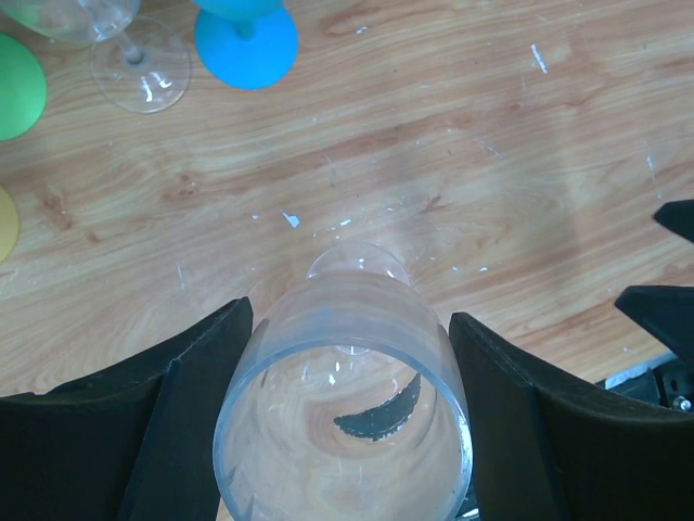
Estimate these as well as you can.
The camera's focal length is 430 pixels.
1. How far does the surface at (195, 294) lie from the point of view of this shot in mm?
The surface at (195, 294) sits about 321 millimeters away.
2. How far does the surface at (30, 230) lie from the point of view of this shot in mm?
The surface at (30, 230) sits about 298 millimeters away.
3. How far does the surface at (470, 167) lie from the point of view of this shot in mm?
The surface at (470, 167) sits about 355 millimeters away.
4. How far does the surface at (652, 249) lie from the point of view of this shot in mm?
The surface at (652, 249) sits about 392 millimeters away.
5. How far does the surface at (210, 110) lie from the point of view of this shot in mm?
The surface at (210, 110) sits about 315 millimeters away.
